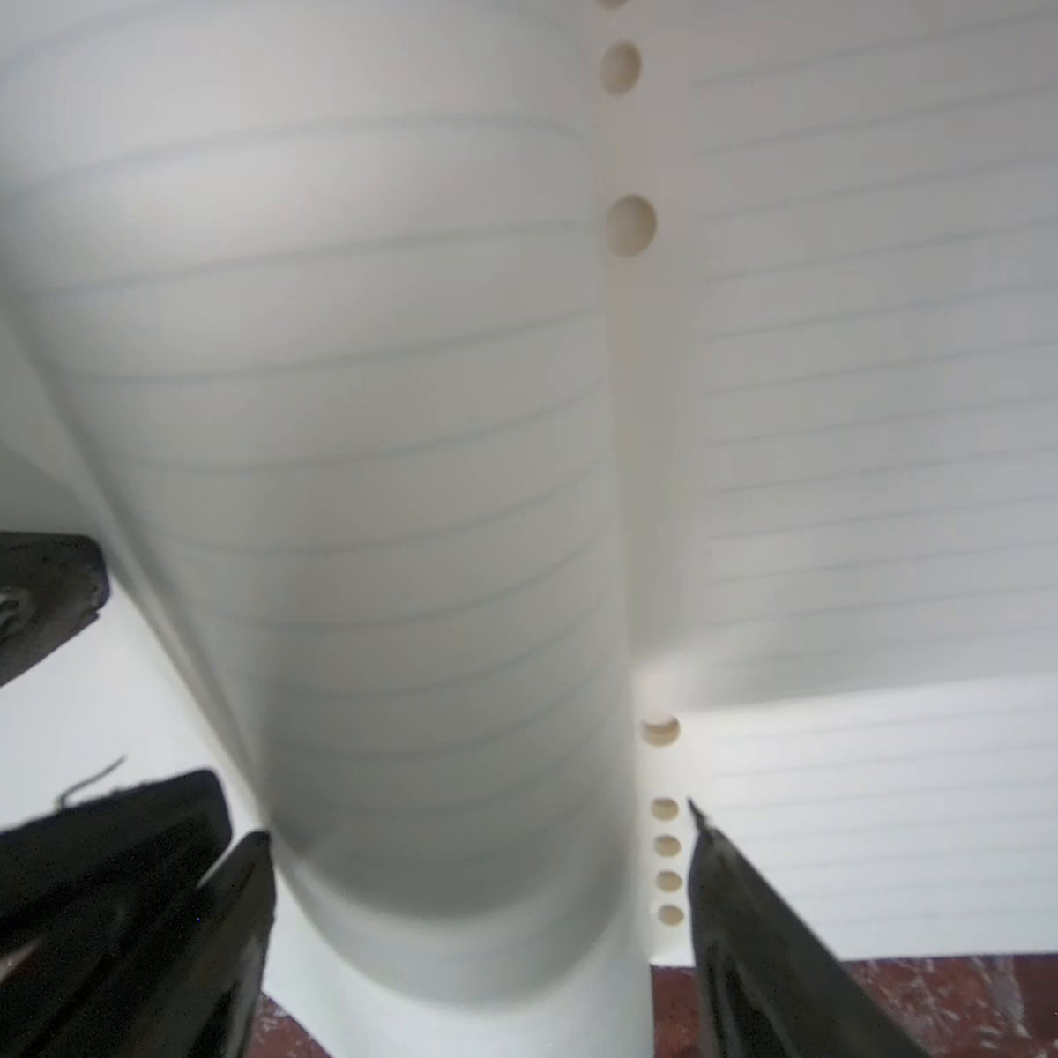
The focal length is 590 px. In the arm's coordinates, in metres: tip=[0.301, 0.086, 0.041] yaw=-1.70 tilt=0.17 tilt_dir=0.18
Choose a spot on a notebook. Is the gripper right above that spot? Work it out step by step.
Notebook: pixel (689, 398)
Spot straight below the gripper: (490, 731)
Gap right in the picture ≈ 0.033 m
Gap up in the picture ≈ 0.066 m
Picture right, in the arm's axes = (cos(yaw), sin(yaw)) = (cos(-1.70), sin(-1.70)) = (-0.129, -0.992)
Picture up, in the arm's axes = (-sin(yaw), cos(yaw)) = (0.992, -0.129)
Move = gap right × picture right + gap up × picture up = 0.033 × (-0.129, -0.992) + 0.066 × (0.992, -0.129) = (0.061, -0.041) m
Goal = tip + move = (0.301, 0.086) + (0.061, -0.041) = (0.362, 0.045) m
Distance to move = √(0.061² + (-0.041)²) = 0.073 m
Lined up (within 0.02 m)? 0.073 ≥ 0.02, so no
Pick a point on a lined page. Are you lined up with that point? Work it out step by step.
Lined page: pixel (1018, 204)
Spot straight below the gripper: (490, 731)
Gap right in the picture ≈ 0.075 m
Gap up in the picture ≈ 0.092 m
Picture right, in the arm's axes = (cos(yaw), sin(yaw)) = (cos(-1.70), sin(-1.70)) = (-0.129, -0.992)
Picture up, in the arm's axes = (-sin(yaw), cos(yaw)) = (0.992, -0.129)
Move = gap right × picture right + gap up × picture up = 0.075 × (-0.129, -0.992) + 0.092 × (0.992, -0.129) = (0.082, -0.086) m
Goal = tip + move = (0.301, 0.086) + (0.082, -0.086) = (0.383, 0.000) m
Distance to move = √(0.082² + (-0.086)²) = 0.119 m
Lined up (within 0.02 m)? 0.119 ≥ 0.02, so no
